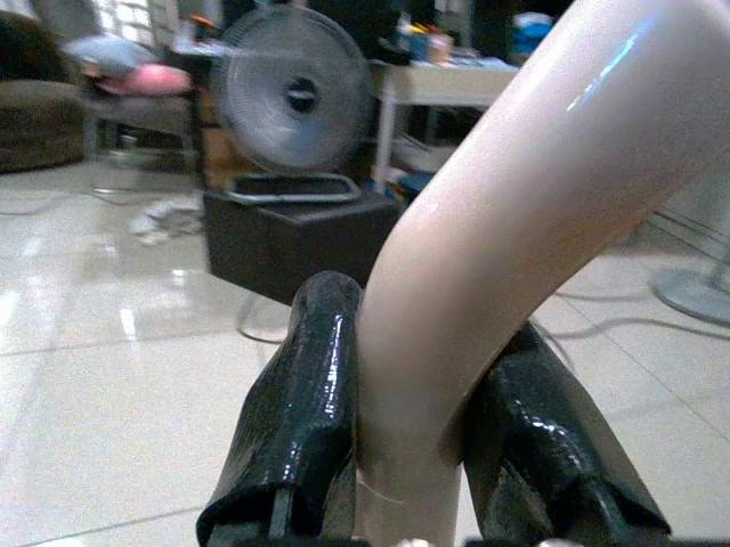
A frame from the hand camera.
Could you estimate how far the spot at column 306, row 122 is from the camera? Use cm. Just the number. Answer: 118.2
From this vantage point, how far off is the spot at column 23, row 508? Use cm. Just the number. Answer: 79.6
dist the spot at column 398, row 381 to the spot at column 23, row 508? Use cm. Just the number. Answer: 102.3
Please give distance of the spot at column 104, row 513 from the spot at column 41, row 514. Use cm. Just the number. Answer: 10.1
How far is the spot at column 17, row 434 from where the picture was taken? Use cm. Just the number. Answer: 90.2
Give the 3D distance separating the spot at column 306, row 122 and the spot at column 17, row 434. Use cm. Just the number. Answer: 92.3
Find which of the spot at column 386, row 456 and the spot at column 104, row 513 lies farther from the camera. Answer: spot at column 104, row 513
